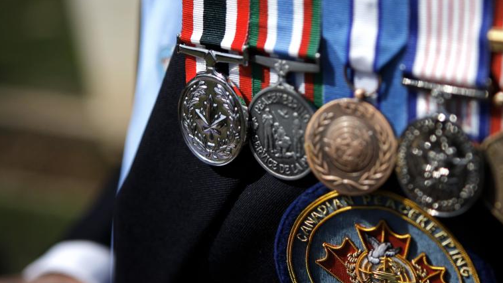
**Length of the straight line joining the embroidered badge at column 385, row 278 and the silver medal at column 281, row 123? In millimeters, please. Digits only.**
73

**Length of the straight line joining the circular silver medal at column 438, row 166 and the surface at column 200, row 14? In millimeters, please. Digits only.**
117

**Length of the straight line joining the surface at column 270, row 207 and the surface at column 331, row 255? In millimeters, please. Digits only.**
31

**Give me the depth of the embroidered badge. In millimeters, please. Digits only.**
380

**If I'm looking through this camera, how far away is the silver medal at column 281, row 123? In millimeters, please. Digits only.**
371

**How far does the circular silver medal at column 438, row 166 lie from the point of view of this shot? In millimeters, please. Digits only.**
340

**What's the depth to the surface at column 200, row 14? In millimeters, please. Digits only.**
387

